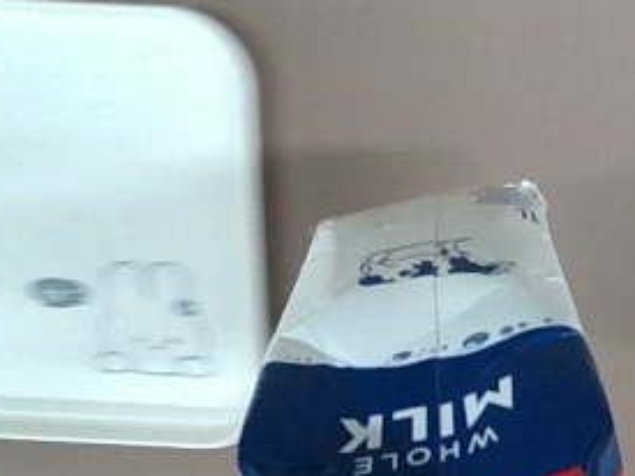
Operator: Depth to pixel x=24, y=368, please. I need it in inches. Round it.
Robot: approximately 19 in
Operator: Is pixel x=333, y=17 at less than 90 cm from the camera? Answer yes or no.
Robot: yes
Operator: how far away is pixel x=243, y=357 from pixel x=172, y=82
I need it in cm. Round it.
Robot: approximately 14 cm
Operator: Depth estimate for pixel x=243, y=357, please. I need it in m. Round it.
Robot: approximately 0.46 m
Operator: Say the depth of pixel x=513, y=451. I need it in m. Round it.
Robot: approximately 0.13 m
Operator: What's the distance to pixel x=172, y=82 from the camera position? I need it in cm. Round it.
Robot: approximately 42 cm
